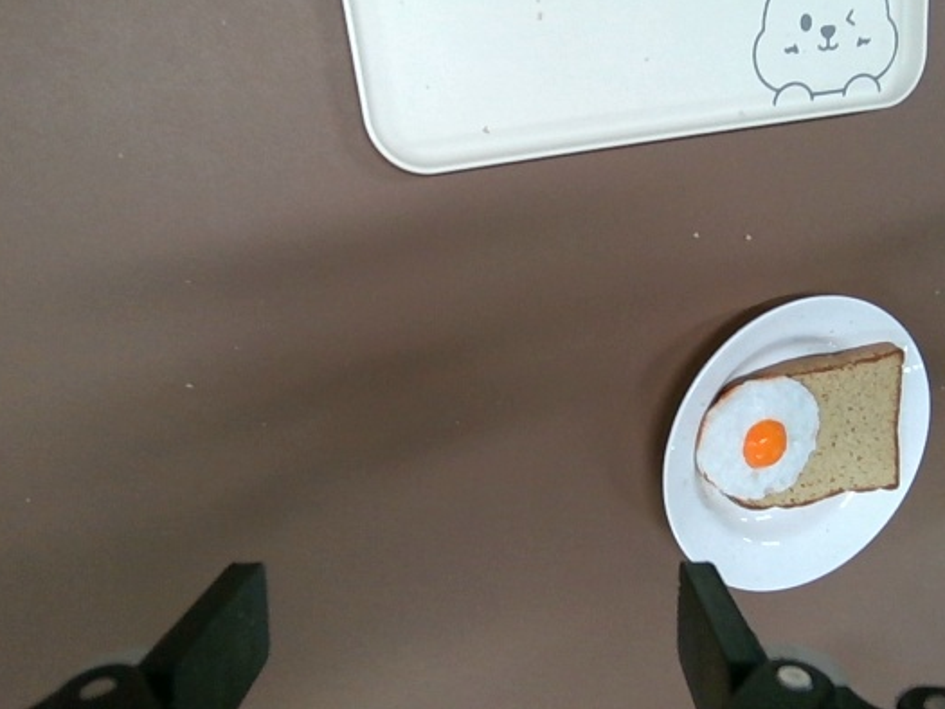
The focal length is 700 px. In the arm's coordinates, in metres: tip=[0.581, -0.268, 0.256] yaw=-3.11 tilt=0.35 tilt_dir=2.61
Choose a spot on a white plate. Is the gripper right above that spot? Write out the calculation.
White plate: pixel (762, 549)
Going straight down, the gripper lands at: (367, 308)
Gap right in the image ≈ 0.271 m
Gap up in the image ≈ -0.207 m
Image right, in the arm's axes = (cos(yaw), sin(yaw)) = (cos(-3.11), sin(-3.11)) = (-1.000, -0.032)
Image up, in the arm's axes = (-sin(yaw), cos(yaw)) = (0.032, -1.000)
Move = gap right × image right + gap up × image up = 0.271 × (-1.000, -0.032) + (-0.207) × (0.032, -1.000) = (-0.278, 0.198) m
Goal = tip + move = (0.581, -0.268) + (-0.278, 0.198) = (0.303, -0.070) m
Distance to move = √((-0.278)² + 0.198²) = 0.341 m
Lined up (within 0.02 m)? 0.341 ≥ 0.02, so no
